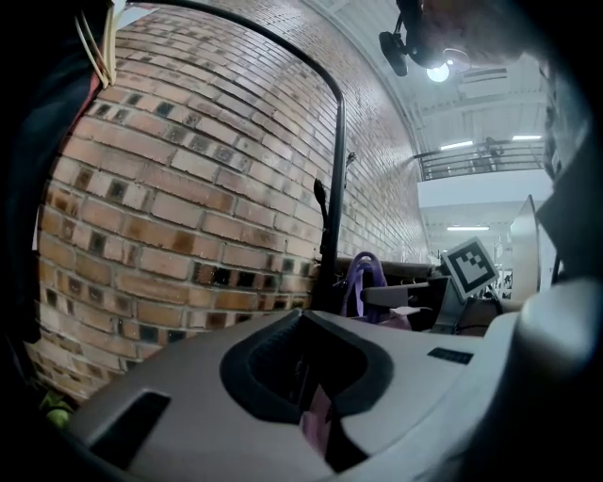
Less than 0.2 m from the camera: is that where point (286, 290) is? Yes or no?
no
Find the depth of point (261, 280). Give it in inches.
15.6 in
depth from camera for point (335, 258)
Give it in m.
0.225 m
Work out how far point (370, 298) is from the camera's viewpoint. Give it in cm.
19.5 cm
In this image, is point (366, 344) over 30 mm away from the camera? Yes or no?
yes
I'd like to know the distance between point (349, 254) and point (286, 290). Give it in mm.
377 mm
